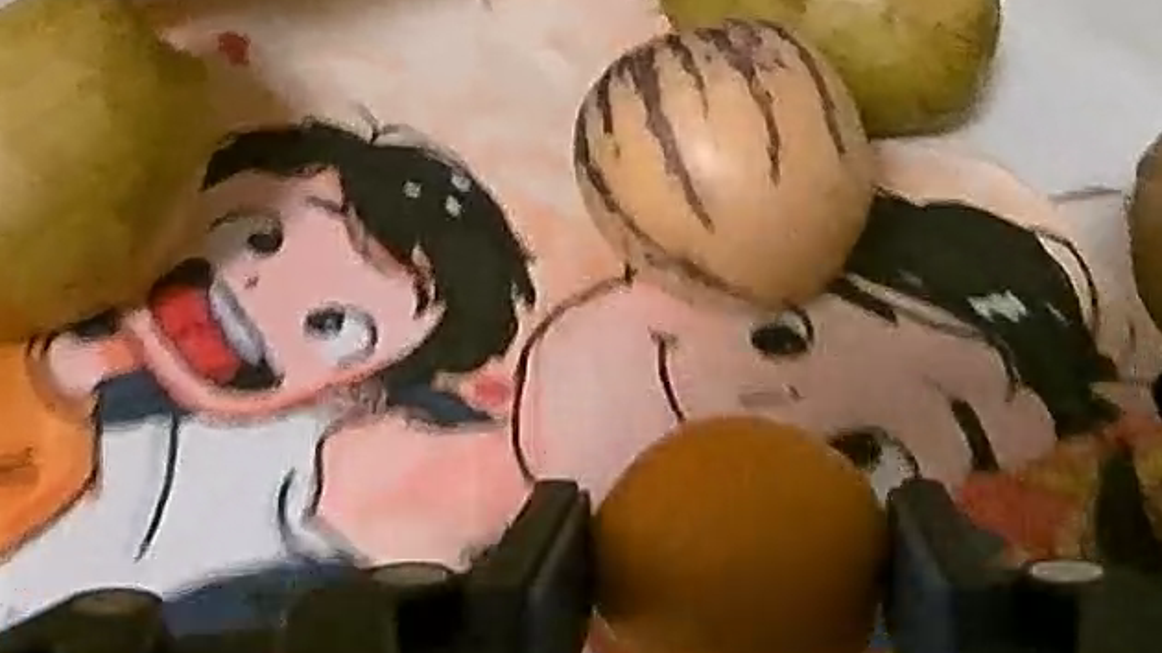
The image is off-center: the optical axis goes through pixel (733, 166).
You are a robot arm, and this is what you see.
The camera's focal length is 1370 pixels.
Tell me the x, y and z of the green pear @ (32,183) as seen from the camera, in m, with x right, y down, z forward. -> (-0.112, 0.000, 0.197)
